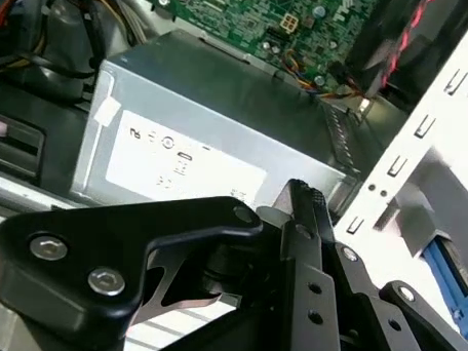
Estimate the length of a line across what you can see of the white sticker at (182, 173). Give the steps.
True size ≈ 7.8 cm
Edges: (114, 144), (252, 203)
Apparent size = √((252 − 114)² + (203 − 144)²) = 150 px
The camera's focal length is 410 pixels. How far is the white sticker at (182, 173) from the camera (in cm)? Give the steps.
Depth = focal length × true size / apparent size = 410 × 7.8 / 150 = 21.3 cm
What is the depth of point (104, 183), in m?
0.222
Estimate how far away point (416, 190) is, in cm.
38.5
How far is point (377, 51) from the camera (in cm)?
23.5
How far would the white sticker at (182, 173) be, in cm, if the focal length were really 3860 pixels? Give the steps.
Depth = focal length × true size / apparent size = 3860 × 7.8 / 150 = 200.7 cm
